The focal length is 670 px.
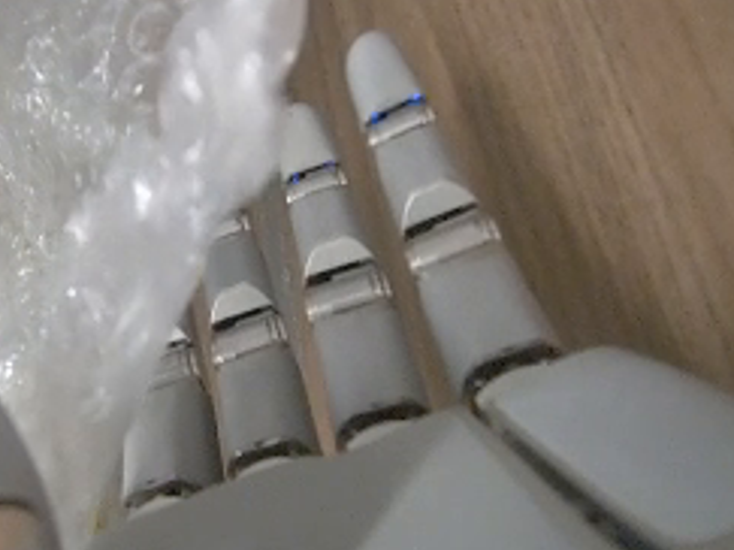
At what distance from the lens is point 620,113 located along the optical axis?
0.167 meters

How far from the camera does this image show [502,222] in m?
0.192

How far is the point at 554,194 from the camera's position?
18.0cm

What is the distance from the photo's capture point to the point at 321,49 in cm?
28.1

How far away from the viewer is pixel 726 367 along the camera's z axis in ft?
0.476

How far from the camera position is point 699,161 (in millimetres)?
152

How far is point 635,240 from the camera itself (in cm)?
16.1

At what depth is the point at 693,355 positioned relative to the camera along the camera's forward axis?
150 mm

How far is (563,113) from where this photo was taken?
0.589ft
